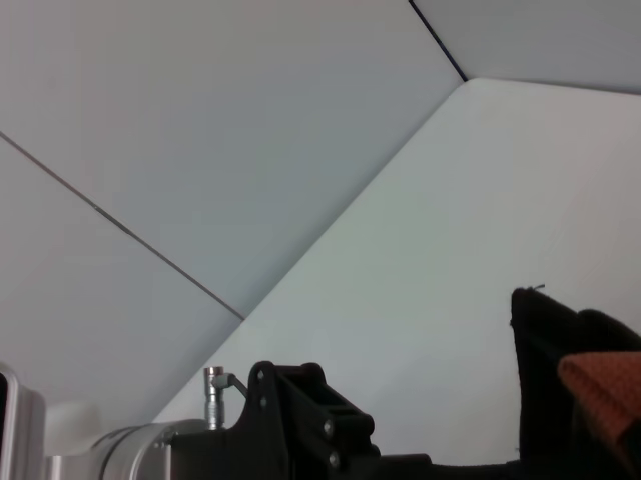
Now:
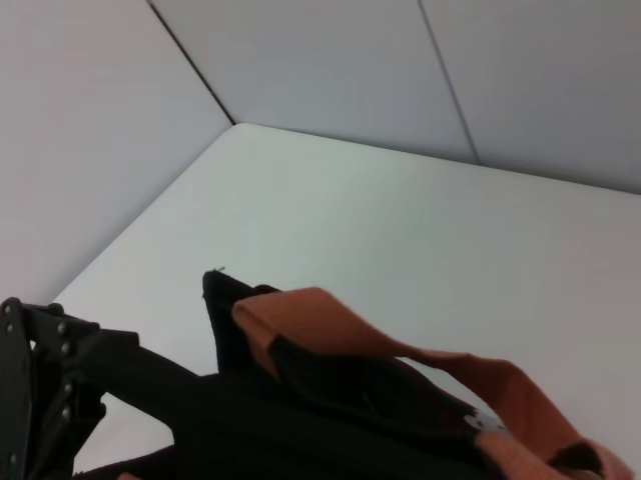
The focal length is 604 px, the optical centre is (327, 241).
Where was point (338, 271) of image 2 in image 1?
[625, 259]
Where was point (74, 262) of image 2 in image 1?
[304, 231]
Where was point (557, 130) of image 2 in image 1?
out of view
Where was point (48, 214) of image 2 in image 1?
[279, 183]
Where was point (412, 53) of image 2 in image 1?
out of view
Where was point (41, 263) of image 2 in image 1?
[273, 232]
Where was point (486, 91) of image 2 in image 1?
out of view
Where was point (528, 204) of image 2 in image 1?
out of view
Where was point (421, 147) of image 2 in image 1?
out of view
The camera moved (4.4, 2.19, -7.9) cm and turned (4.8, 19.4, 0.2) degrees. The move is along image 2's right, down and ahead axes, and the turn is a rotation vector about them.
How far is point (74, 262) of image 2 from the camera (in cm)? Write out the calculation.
In image 1: (304, 231)
Lens distortion: small
Corrected for the turn = (304, 231) rotated by (-4.8, -19.4, -0.2) degrees = (88, 284)
Disparity in y = 284 - 262 = 22 px
Pixels from centre = 284 - 241 = 43 px
Depth = (focal length * move down - pixels from centre * move ahead) / disparity = (604 * 2.19 - 43 * (-7.9)) / 22 = (1322.76 - (-339.7)) / 22 = 1662.46 / 22 = 75.6 cm
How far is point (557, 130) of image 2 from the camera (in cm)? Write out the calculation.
In image 1: out of view, so can't triangulate
Depth ≈ 43.7 cm
